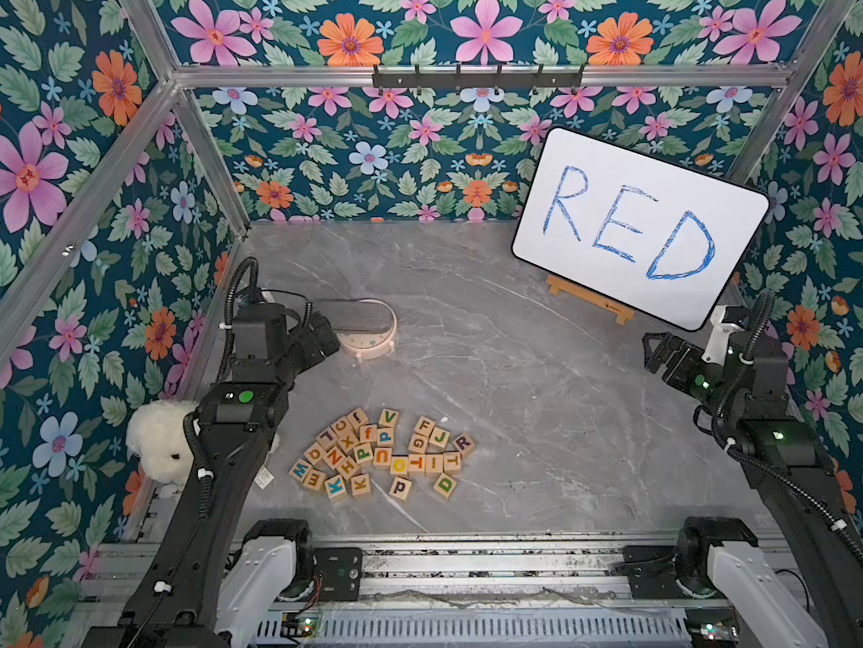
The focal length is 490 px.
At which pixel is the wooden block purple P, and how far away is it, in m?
(400, 489), 0.810 m
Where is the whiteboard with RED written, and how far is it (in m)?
(663, 240), 0.947 m
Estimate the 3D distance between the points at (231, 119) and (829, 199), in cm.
117.4
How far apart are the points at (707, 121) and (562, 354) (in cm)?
58.8
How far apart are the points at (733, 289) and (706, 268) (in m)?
0.309
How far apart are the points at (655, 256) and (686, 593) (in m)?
0.559
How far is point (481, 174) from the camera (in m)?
1.161
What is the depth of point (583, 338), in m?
1.026
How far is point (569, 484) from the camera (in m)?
0.841
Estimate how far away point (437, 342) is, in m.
1.020
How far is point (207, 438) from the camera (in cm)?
51.1
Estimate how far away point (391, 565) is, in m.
0.764
